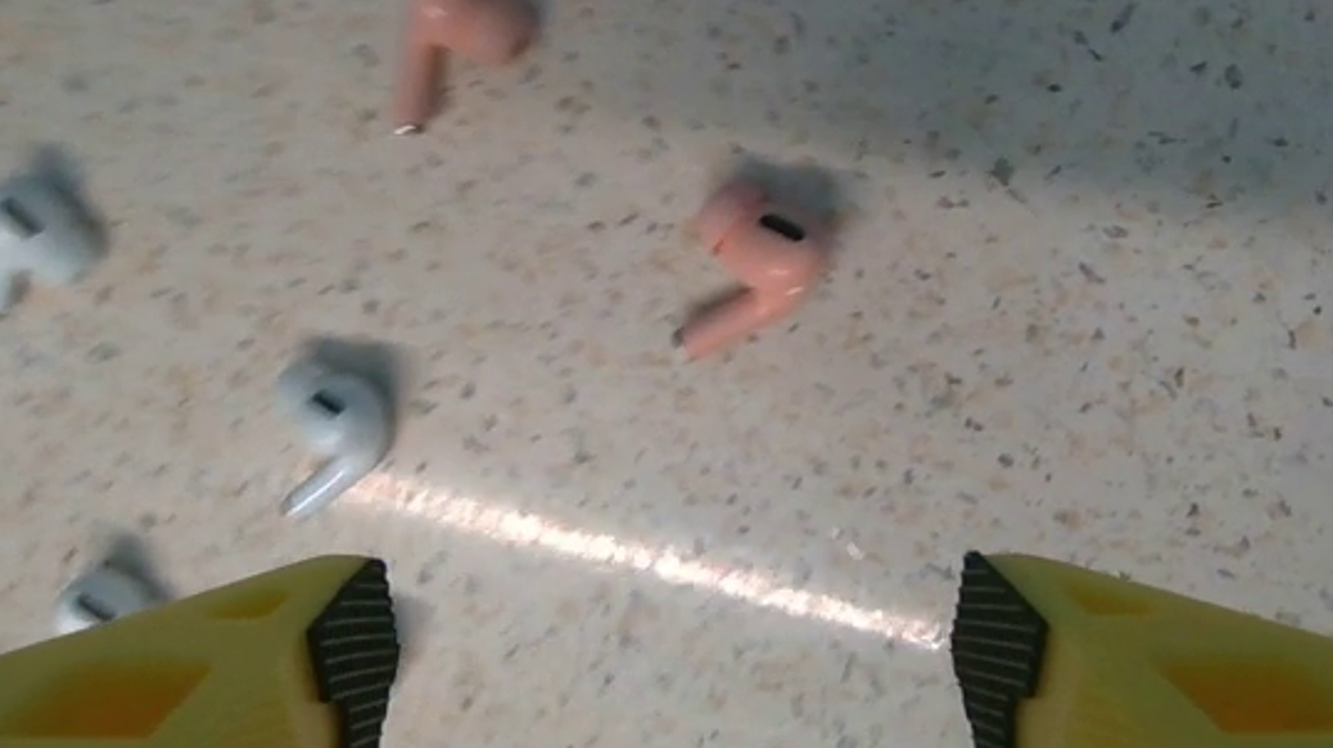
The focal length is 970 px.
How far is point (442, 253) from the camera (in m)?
0.17
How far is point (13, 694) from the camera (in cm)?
6.4
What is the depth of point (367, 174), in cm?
17.6
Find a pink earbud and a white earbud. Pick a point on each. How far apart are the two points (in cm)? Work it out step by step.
Pink earbud: at (464, 11), depth ≈ 15.2 cm
White earbud: at (338, 404), depth ≈ 17.2 cm
Gap across the image ≈ 7.0 cm
Depth gap = 17.2 - 15.2 = 2.0 cm
Total distance = √(gap across the image² + depth gap²) = √(7.0² + 2.0²) = 7.3 cm
